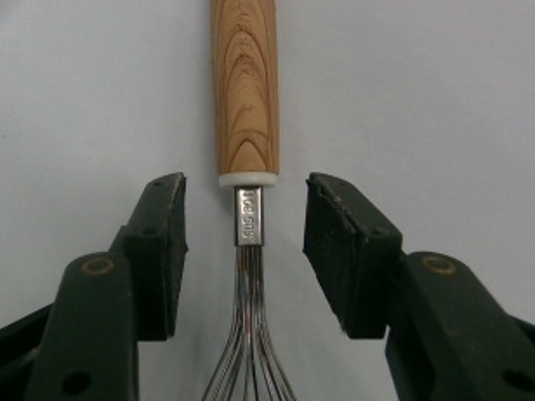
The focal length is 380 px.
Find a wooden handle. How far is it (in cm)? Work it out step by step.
Position in the image: (242, 2)
Edges: (215, 79), (277, 78)
Apparent span = √((277 − 215)² + (79 − 78)²) = 62 px
Actual span ≈ 2.1 cm
Depth = focal length × actual span / apparent span = 380 × 2.1 / 62 = 12.9 cm
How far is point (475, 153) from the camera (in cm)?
15.3
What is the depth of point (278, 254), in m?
0.143
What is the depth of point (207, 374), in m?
0.138
